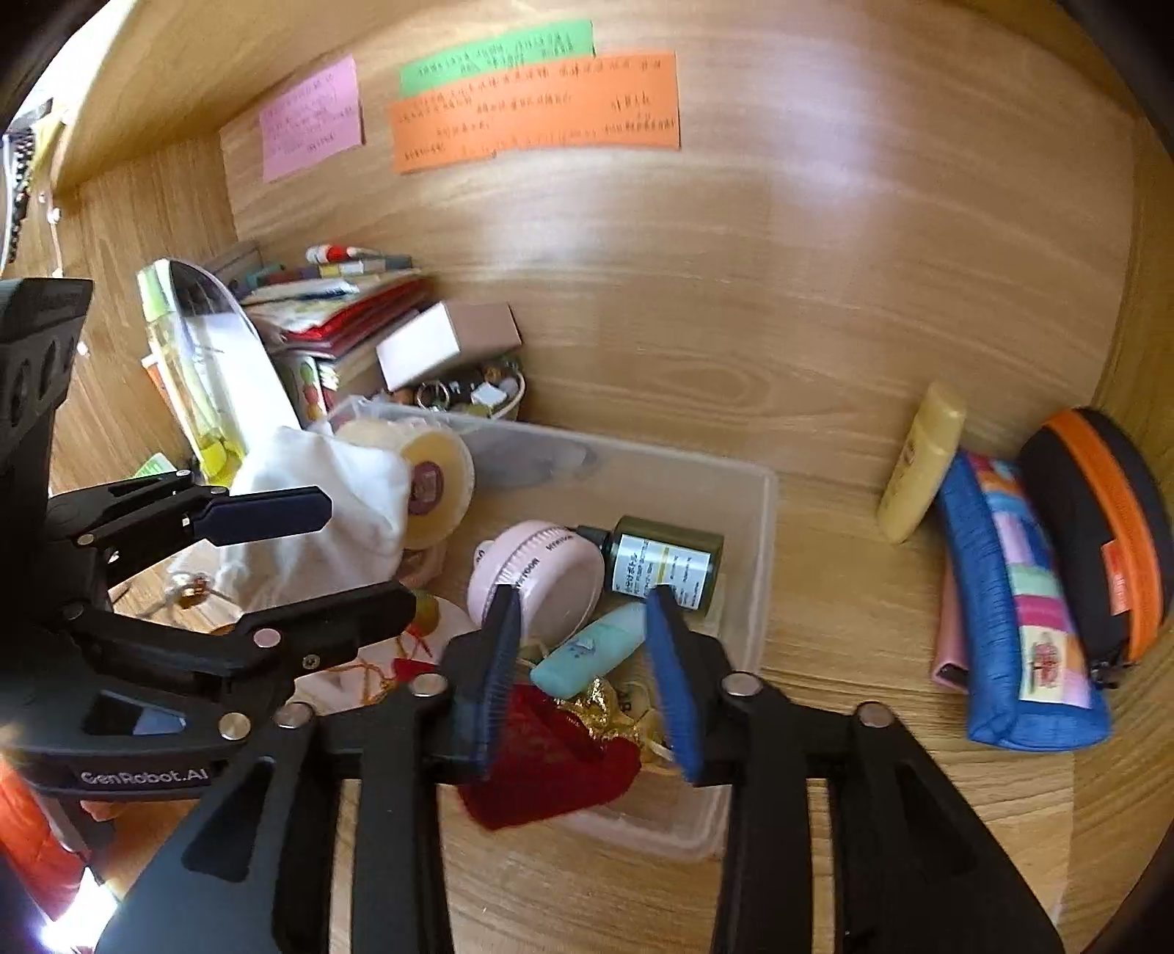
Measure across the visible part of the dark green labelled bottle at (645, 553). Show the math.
Actual size ≈ 3.6 cm
Edges: (637, 597), (652, 521)
Apparent size = √((652 − 637)² + (597 − 521)²) = 77 px
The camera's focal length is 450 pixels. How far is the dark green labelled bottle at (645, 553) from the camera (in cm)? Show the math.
Distance = focal length × actual size ÷ apparent size = 450 × 3.6 ÷ 77 = 21.0 cm
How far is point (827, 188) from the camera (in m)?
0.181
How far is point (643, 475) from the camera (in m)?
0.217
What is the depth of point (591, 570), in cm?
19.2
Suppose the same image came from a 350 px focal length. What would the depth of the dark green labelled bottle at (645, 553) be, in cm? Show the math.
Distance = focal length × actual size ÷ apparent size = 350 × 3.6 ÷ 77 = 16.4 cm
